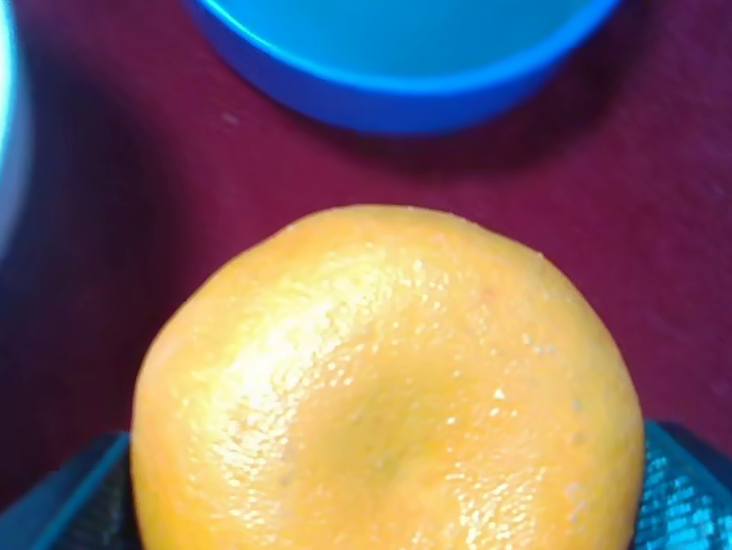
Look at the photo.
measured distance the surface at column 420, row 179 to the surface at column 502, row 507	16 centimeters
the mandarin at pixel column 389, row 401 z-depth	9 centimeters
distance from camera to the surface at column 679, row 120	25 centimeters
